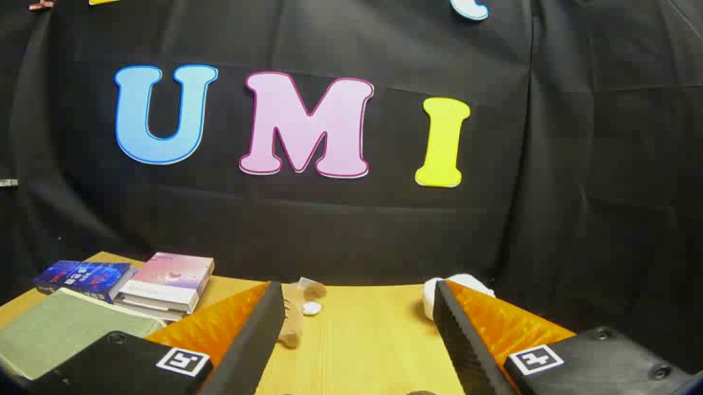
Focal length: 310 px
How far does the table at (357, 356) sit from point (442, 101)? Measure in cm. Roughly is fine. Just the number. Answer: 81
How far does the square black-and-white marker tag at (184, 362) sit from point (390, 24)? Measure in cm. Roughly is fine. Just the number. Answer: 98
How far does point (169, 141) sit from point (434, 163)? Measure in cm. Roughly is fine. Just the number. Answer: 78
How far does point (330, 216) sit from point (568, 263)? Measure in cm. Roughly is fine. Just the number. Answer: 78
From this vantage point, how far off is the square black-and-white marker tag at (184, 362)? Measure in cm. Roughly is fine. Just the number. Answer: 7
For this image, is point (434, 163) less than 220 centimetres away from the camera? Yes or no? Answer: Yes
